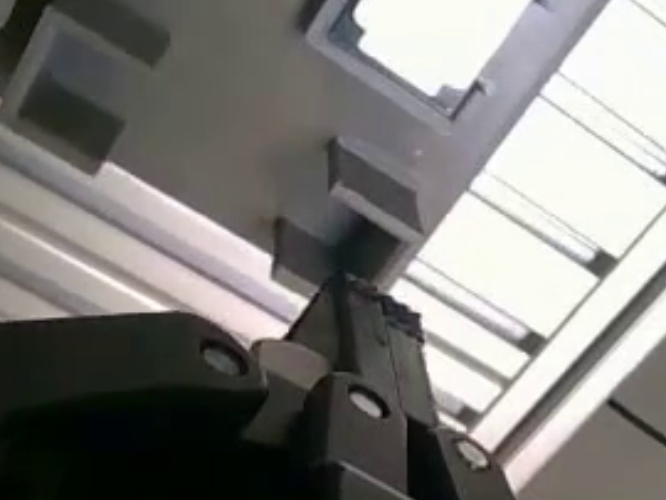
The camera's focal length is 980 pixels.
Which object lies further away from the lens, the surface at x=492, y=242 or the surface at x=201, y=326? surface at x=492, y=242
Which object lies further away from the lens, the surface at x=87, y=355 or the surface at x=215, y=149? surface at x=215, y=149
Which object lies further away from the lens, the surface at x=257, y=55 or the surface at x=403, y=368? surface at x=257, y=55
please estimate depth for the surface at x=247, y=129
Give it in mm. 326
